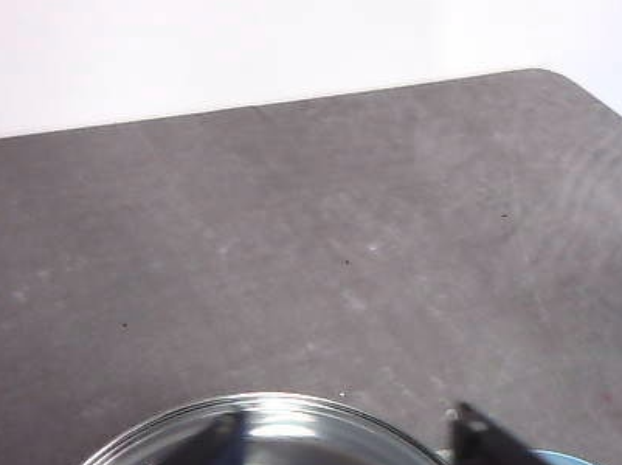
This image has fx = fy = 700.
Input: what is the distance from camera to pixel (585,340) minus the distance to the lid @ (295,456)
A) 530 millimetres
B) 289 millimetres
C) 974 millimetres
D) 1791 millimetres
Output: B
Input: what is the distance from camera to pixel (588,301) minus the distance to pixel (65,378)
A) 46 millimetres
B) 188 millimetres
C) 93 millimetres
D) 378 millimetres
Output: B
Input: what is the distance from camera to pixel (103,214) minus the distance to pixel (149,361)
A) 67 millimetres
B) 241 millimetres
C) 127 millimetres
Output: C
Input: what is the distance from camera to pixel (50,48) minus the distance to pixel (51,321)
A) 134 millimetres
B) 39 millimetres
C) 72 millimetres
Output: A
